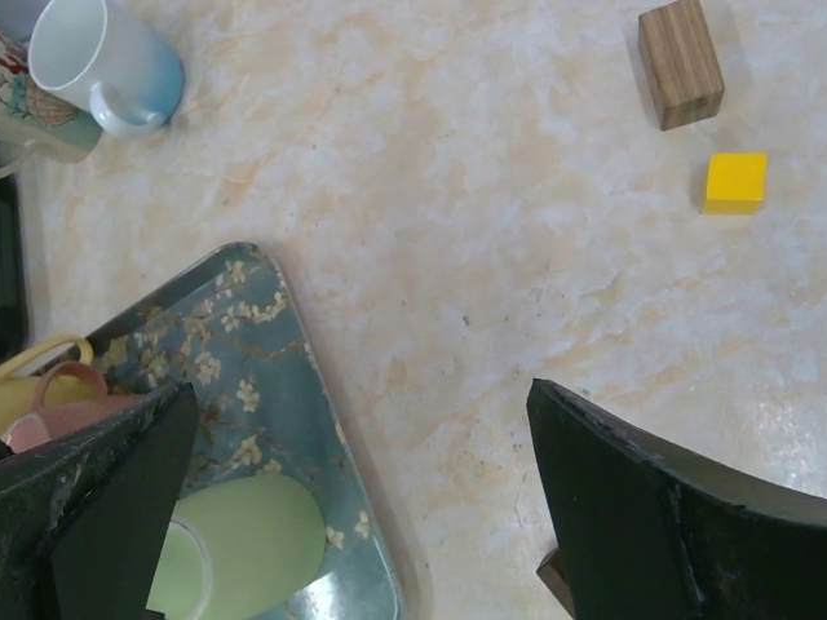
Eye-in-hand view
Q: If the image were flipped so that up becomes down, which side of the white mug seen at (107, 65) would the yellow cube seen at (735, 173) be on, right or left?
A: Right
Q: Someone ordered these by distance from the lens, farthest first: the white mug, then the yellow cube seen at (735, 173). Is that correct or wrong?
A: Correct
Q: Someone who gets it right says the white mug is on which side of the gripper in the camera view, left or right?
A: Left
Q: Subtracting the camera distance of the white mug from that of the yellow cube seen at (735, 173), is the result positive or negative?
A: Negative
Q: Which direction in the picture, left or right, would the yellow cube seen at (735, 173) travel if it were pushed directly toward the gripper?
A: Left
